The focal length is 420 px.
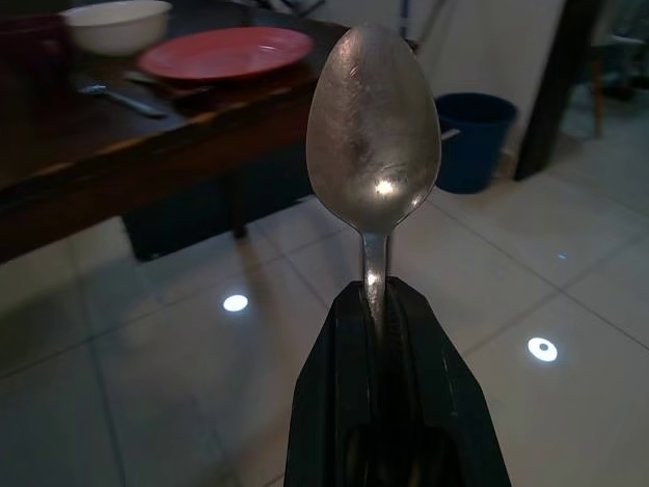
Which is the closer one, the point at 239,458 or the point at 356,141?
the point at 356,141

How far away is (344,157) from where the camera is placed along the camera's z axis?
12.0 cm

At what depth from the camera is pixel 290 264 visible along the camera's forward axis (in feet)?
3.90

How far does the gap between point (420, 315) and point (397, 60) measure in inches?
2.93

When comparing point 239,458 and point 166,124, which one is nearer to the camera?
point 166,124

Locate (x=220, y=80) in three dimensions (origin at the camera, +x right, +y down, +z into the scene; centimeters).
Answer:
(-10.7, -16.8, 43.0)

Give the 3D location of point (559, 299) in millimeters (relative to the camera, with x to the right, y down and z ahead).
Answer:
(593, 141, 1057)

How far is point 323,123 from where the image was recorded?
12.4 centimetres

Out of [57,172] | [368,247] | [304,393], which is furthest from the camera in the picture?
[57,172]

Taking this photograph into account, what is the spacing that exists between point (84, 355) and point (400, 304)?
43.76 inches

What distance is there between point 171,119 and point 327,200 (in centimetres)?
31.1

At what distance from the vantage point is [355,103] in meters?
0.12

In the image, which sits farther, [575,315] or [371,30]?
[575,315]

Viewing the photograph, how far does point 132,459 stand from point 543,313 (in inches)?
38.18

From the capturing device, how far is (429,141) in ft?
0.40

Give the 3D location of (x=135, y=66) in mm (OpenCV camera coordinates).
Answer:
(-241, -225, 530)

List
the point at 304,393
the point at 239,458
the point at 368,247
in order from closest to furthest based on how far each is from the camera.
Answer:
the point at 304,393
the point at 368,247
the point at 239,458

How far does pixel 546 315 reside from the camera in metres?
1.02

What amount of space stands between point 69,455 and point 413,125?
3.329 ft

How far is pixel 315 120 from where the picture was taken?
0.417 ft

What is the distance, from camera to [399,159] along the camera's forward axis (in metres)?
0.12

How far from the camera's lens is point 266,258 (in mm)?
1213

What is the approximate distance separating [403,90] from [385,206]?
0.03 meters
